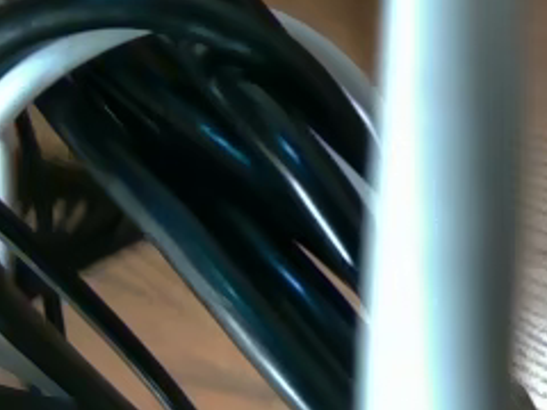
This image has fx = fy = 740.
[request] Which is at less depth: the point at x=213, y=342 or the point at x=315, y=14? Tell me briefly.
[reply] Should be the point at x=315, y=14.
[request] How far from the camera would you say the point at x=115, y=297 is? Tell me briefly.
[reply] Around 379 millimetres.
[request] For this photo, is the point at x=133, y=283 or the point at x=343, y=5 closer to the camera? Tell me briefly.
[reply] Closer: the point at x=343, y=5
